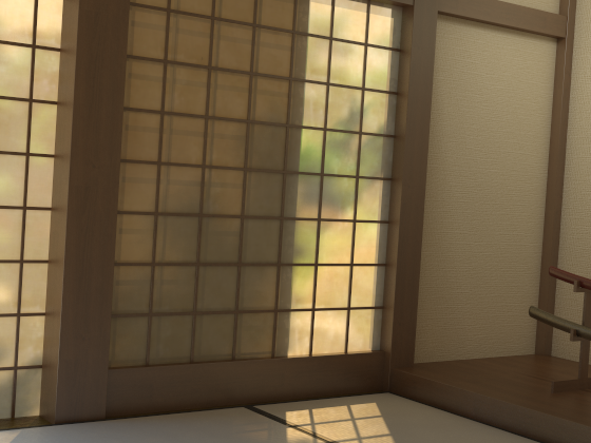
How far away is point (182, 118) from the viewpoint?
4.63 meters

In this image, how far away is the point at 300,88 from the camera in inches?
199

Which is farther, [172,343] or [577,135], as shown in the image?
[577,135]

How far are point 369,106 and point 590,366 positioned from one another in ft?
7.28

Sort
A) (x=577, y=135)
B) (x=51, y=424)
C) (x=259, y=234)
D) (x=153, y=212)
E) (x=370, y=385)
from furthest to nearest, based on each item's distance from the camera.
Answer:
(x=577, y=135)
(x=370, y=385)
(x=259, y=234)
(x=153, y=212)
(x=51, y=424)

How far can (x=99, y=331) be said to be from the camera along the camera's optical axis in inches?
171

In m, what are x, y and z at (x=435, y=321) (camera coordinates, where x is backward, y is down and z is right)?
(-5.76, 0.61, 0.85)

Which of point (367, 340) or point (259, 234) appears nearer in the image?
point (259, 234)

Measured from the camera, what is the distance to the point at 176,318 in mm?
4691

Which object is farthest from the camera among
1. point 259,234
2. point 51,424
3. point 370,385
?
point 370,385

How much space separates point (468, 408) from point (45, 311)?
2.25 meters

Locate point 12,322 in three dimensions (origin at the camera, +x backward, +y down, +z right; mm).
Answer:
(-4290, 469, -1316)

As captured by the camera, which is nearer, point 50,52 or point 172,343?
point 50,52

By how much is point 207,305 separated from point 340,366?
944 mm

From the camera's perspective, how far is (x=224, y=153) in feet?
15.7

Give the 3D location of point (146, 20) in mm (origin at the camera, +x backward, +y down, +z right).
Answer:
(-4468, -971, -721)

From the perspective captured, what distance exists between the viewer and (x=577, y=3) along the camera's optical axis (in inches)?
245

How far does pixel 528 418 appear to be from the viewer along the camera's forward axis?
469 cm

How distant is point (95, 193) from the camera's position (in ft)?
14.0

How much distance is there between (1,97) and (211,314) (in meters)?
1.52

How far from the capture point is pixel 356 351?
5.41 meters

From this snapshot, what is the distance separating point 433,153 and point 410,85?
48cm

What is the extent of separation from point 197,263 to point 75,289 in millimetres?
712
